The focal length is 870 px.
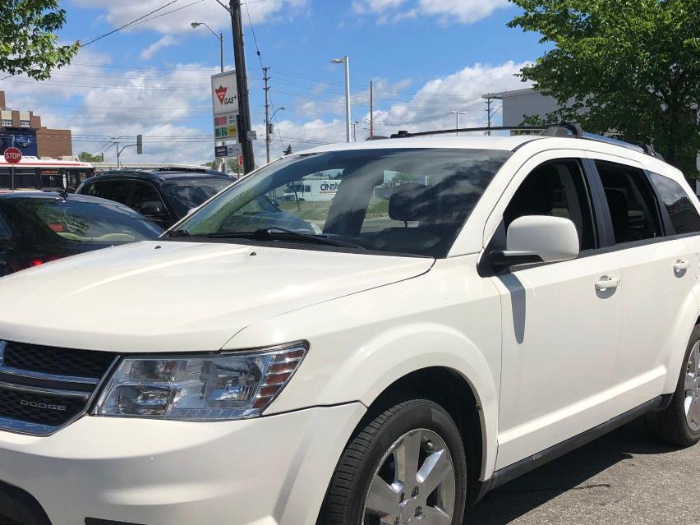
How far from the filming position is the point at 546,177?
400 centimetres

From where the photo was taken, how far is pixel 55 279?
3255mm

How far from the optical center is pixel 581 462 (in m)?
4.84

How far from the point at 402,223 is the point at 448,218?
0.21 meters

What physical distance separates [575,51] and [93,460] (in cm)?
1564

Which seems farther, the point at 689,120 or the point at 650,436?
the point at 689,120

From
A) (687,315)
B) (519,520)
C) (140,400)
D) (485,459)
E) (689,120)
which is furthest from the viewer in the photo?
(689,120)

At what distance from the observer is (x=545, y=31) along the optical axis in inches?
702

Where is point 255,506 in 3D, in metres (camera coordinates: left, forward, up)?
(0.28, 2.52, -0.72)

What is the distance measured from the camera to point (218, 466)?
2.45 meters

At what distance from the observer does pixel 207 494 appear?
8.03ft

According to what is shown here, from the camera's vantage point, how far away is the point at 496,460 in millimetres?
3398

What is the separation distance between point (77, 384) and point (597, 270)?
2.44m

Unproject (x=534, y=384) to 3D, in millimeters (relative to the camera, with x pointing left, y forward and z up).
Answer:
(-765, 3566, -504)

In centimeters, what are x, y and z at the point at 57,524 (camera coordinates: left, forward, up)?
(84, 248, -75)

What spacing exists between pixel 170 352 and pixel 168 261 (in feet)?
3.21

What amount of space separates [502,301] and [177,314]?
4.36ft

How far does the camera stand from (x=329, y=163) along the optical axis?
426 cm

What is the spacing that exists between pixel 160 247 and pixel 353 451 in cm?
161

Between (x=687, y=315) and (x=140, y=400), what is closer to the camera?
(x=140, y=400)

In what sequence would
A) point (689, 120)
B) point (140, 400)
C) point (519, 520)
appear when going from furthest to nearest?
point (689, 120), point (519, 520), point (140, 400)

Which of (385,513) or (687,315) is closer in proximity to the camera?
(385,513)

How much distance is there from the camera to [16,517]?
2530mm
